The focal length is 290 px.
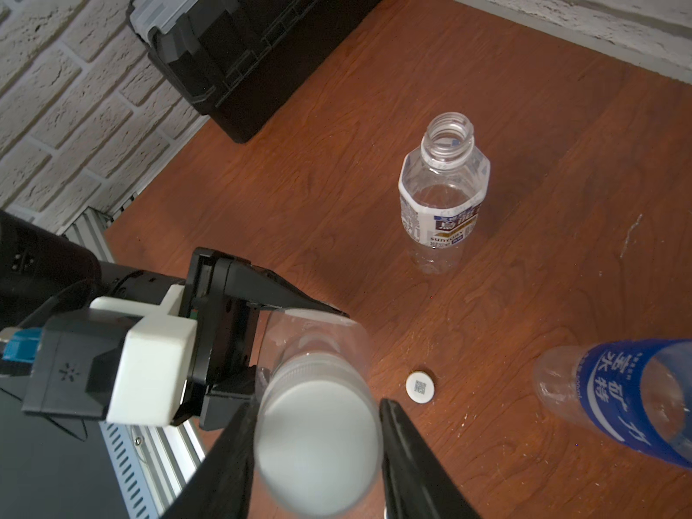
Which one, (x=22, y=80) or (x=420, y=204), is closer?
(x=420, y=204)

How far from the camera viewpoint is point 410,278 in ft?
1.225

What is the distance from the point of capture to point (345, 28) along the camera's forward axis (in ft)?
1.624

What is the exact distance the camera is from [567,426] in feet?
1.002

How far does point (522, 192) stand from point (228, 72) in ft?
1.373

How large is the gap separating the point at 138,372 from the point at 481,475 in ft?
1.097

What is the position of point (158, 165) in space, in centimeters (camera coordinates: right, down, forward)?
(-40.8, -19.0, 59.2)

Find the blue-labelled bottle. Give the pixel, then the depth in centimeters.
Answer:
(656, 404), 16.4 centimeters

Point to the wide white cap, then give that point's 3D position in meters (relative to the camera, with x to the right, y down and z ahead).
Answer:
(318, 444), at (-0.008, 0.047, 0.080)

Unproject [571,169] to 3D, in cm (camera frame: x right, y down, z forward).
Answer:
(26.7, -10.0, 37.2)

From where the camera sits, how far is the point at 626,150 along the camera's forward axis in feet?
1.201

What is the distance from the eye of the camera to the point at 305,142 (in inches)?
18.43

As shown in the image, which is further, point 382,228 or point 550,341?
point 382,228

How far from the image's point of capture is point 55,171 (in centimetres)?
47.5

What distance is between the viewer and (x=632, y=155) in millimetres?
363

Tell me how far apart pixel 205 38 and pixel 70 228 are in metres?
0.458

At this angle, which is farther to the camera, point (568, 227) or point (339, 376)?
point (568, 227)

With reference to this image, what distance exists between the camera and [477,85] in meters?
0.432

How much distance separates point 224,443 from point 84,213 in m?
0.691
